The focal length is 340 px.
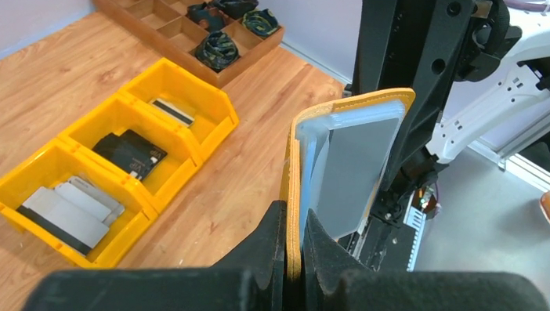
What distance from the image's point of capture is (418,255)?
0.640 m

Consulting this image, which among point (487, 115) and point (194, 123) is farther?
point (194, 123)

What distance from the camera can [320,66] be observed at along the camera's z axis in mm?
914

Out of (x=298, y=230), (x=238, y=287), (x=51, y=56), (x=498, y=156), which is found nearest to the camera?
(x=238, y=287)

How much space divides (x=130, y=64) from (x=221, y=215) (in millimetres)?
383

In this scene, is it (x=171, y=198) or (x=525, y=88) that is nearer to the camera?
(x=525, y=88)

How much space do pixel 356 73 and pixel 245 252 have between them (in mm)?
182

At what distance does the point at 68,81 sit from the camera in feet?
2.193

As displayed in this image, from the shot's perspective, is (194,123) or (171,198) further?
(194,123)

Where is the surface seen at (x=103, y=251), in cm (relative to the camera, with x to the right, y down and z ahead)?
(-23.4, 13.1, 47.2)

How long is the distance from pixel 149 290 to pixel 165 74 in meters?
0.683

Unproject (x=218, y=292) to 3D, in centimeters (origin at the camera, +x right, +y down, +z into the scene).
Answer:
(-0.6, 1.4, 3.3)

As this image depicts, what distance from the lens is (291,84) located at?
0.821m

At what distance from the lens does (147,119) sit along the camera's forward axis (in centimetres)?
58.2

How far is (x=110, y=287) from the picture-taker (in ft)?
0.110

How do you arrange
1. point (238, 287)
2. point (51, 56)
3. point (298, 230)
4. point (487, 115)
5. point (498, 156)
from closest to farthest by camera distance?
point (238, 287), point (298, 230), point (487, 115), point (51, 56), point (498, 156)

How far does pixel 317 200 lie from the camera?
0.570 ft

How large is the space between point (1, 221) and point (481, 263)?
2.790 feet

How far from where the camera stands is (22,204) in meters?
0.509

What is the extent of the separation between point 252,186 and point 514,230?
619 mm

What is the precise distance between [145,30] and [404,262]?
71.7cm

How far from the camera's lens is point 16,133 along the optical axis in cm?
58.6

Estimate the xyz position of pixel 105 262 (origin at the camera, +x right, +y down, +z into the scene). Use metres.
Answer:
(-0.231, 0.147, 0.470)
